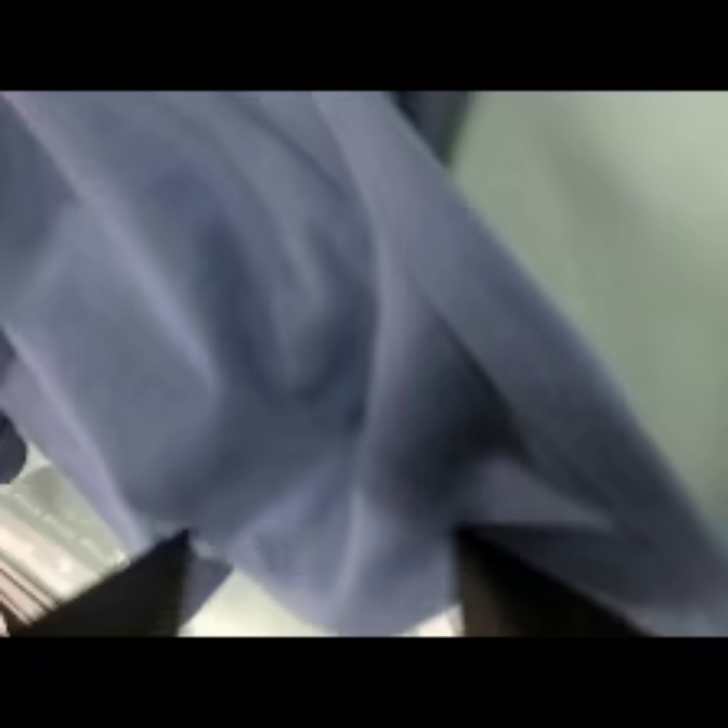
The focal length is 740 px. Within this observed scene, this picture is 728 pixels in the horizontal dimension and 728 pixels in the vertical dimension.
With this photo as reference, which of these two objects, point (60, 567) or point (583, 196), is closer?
point (583, 196)

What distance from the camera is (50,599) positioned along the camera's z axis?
1.832ft

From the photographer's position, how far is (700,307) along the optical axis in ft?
0.42

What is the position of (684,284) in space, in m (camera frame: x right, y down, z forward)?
(0.063, -0.021, 0.127)

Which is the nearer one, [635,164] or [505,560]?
[635,164]

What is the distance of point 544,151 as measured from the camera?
0.13 metres

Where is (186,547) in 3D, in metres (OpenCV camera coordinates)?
(-0.032, 0.036, 0.185)

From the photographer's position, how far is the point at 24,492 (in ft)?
1.53

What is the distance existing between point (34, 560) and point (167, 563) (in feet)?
1.32

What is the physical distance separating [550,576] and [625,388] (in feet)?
0.17

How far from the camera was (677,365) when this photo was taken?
135 millimetres

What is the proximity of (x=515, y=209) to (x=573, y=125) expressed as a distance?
1.9cm

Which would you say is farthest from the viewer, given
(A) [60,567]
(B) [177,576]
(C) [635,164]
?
(A) [60,567]

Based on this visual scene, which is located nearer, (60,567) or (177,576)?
(177,576)

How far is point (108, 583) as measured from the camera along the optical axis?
0.512 feet

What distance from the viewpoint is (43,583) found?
21.51 inches

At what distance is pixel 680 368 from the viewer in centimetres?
13.5

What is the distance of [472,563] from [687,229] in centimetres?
8.7

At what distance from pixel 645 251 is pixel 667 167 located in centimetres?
1.4

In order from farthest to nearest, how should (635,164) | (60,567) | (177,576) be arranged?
(60,567) → (177,576) → (635,164)

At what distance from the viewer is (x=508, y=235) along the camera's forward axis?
0.13 meters

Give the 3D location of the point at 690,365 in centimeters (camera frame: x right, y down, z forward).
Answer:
(6.7, -0.7, 13.3)

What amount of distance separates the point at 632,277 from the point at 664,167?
20mm
